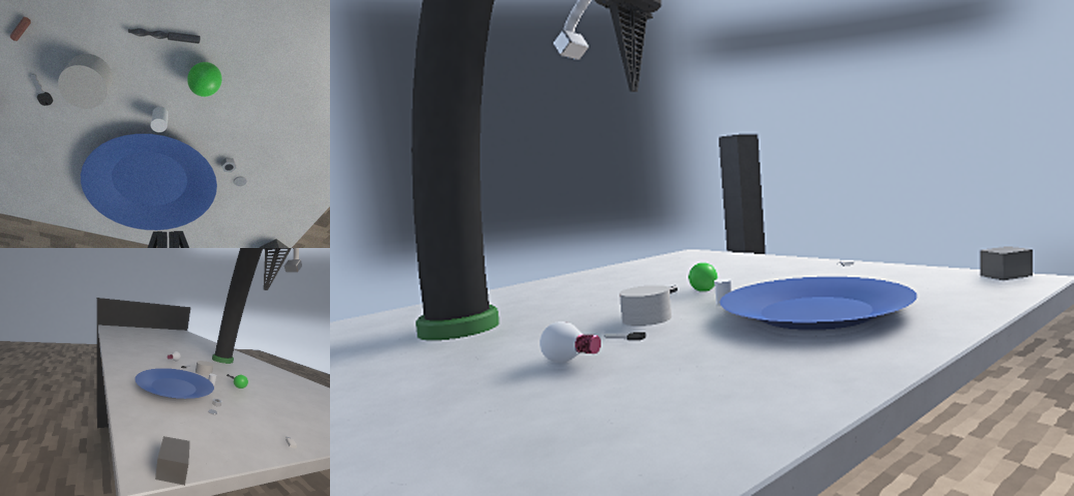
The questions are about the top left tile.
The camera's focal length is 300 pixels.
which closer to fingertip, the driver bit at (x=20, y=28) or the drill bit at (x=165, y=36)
the drill bit
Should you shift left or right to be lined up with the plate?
left
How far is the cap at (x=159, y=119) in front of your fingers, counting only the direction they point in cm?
roughly 24.4 centimeters
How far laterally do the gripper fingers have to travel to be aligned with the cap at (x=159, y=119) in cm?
0.6 centimeters left
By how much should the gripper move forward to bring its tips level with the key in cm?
roughly 27.9 centimeters
